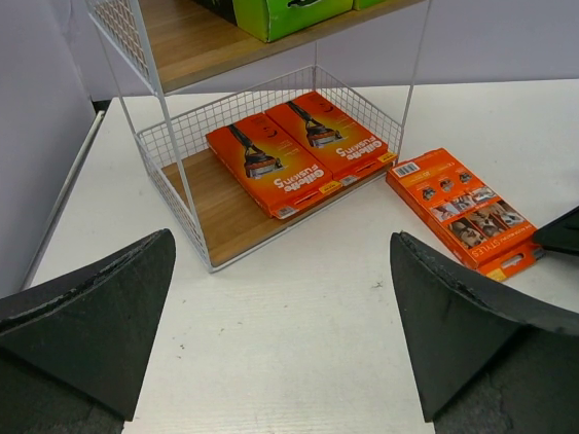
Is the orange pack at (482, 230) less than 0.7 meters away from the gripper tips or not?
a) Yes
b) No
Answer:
a) Yes
